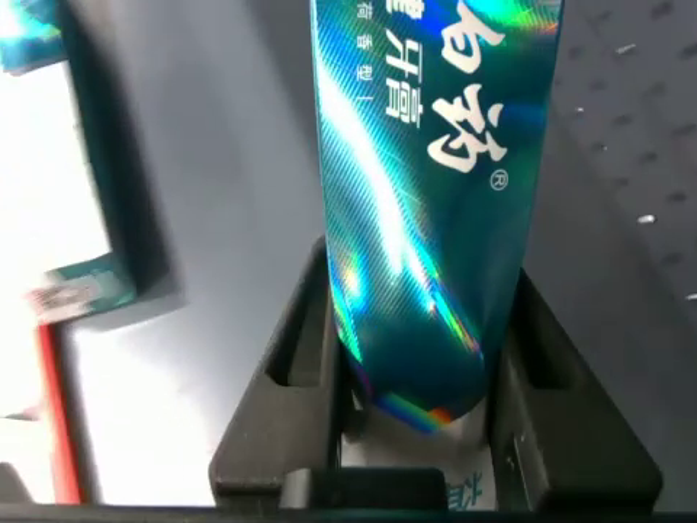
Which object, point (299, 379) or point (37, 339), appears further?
point (37, 339)

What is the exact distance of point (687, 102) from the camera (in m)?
0.225

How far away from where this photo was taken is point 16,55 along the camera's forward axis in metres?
0.210

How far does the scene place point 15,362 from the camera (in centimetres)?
20.8

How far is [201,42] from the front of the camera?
0.296 m

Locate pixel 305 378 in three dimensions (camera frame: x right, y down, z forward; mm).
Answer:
(-8, 22, 89)

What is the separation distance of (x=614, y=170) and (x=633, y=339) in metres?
0.095

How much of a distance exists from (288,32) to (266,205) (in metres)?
0.131

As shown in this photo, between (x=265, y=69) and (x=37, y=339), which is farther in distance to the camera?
(x=265, y=69)

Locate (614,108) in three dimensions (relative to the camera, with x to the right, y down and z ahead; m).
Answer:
(0.146, -0.084, 0.260)

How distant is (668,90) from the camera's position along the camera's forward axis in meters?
0.232

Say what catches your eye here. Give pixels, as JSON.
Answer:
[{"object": "teal box", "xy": [416, 204]}]

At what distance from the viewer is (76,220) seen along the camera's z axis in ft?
0.591

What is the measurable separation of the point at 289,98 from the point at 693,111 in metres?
0.211

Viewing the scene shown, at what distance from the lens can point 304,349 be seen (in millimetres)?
94

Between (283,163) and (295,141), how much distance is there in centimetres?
1.7

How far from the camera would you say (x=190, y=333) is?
0.218m
